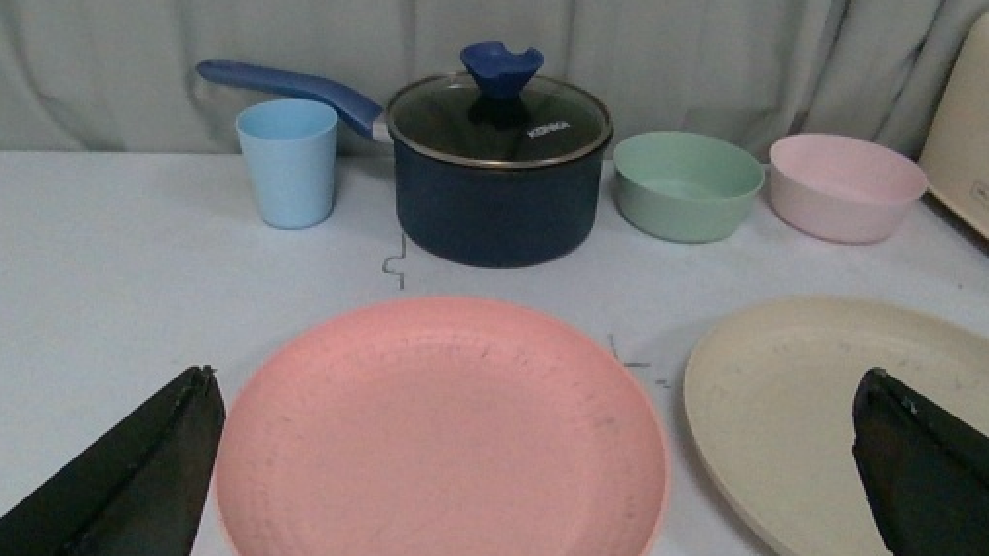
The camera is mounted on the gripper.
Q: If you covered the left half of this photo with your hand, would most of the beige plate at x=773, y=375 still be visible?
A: yes
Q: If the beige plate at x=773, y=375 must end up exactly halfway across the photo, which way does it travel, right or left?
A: left
